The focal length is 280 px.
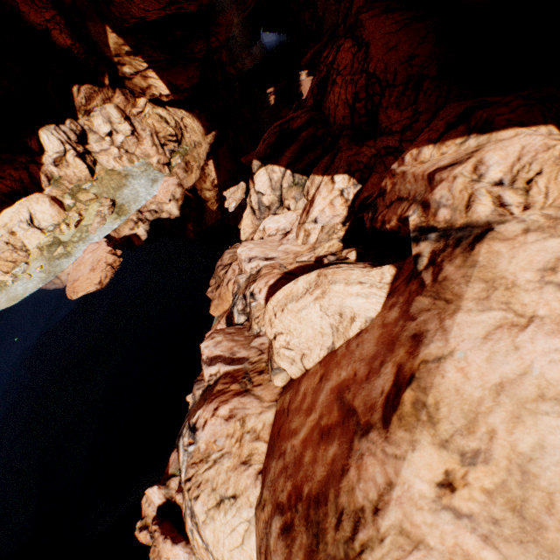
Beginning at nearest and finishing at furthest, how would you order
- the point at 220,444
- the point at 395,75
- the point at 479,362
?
the point at 479,362 < the point at 220,444 < the point at 395,75

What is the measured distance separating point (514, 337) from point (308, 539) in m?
3.19

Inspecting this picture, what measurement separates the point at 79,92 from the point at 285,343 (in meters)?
29.2

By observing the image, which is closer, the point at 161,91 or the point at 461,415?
the point at 461,415

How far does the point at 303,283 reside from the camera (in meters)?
5.68

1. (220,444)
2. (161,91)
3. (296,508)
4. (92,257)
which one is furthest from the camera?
(161,91)

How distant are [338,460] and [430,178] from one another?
199 inches

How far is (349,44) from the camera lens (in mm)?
11148

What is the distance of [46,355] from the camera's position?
16.6 meters

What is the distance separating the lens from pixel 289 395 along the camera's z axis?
18.4 ft

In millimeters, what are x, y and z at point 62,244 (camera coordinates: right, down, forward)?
(-17388, -2834, 22391)

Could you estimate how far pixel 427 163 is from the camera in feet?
19.6

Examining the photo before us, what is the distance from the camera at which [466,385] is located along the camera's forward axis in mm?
3006

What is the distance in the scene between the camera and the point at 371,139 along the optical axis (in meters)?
10.8

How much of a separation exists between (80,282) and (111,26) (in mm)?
20106

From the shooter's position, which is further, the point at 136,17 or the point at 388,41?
the point at 136,17

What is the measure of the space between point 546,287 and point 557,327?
1.68ft

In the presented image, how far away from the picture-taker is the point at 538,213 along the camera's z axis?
12.8 feet

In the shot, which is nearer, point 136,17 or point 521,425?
point 521,425

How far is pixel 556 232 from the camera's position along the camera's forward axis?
3.62 metres

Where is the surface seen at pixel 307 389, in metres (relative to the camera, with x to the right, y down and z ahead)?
(0.51, 2.02, 5.15)

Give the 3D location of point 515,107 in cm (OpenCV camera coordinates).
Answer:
(451, -330, 535)

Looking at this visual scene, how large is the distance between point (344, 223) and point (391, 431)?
26.0 feet
